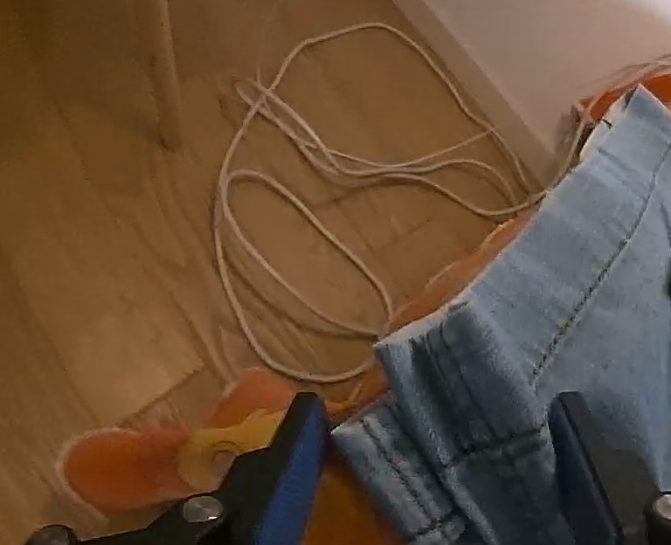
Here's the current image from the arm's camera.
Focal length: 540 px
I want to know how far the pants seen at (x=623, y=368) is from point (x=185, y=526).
0.108 meters
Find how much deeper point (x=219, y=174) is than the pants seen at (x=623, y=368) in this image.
0.427 meters
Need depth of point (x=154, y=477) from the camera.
0.202 meters
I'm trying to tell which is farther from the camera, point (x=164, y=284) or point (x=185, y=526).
point (x=164, y=284)
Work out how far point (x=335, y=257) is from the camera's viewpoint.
0.567 meters
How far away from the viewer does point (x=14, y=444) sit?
0.380 meters
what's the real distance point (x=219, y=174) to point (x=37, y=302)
0.229 meters
